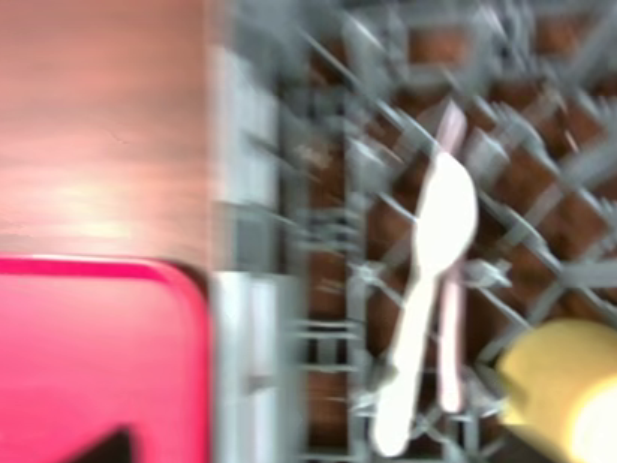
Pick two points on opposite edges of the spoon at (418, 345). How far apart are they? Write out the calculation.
True size ≈ 15.3 cm
Edges: (395, 455), (458, 162)
Size in pixels = √((458 - 395)² + (455 - 162)²) = 300 px
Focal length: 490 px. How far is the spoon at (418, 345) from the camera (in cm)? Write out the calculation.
Distance = focal length × true size / size in pixels = 490 × 15.3 / 300 = 25.0 cm
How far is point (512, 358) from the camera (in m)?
0.232
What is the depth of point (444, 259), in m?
0.236
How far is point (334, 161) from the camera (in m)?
0.291
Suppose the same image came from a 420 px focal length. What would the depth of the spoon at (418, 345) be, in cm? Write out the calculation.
Distance = focal length × true size / size in pixels = 420 × 15.3 / 300 = 21.4 cm
